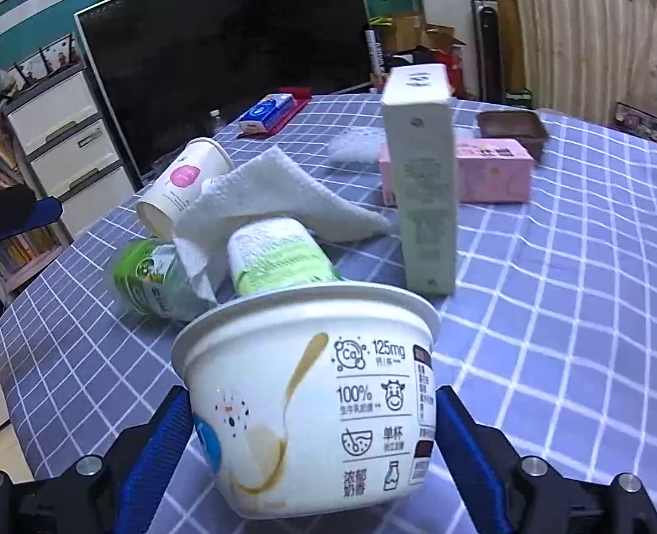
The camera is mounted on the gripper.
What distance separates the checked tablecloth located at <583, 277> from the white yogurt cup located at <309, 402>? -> The straight-line distance between the checked tablecloth located at <583, 277> and the white yogurt cup located at <309, 402> is 0.206 metres.
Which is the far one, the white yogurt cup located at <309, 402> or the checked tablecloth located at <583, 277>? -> Of the white yogurt cup located at <309, 402> and the checked tablecloth located at <583, 277>, the one sitting further away is the checked tablecloth.
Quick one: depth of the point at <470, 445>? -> The estimated depth of the point at <470, 445> from the camera is 0.077 metres.
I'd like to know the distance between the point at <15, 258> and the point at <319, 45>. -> A string stretched from the point at <15, 258> to the point at <319, 45> would measure 1.801 metres.
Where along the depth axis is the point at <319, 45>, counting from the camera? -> Measured from the camera, the point at <319, 45> is 1.694 metres away.
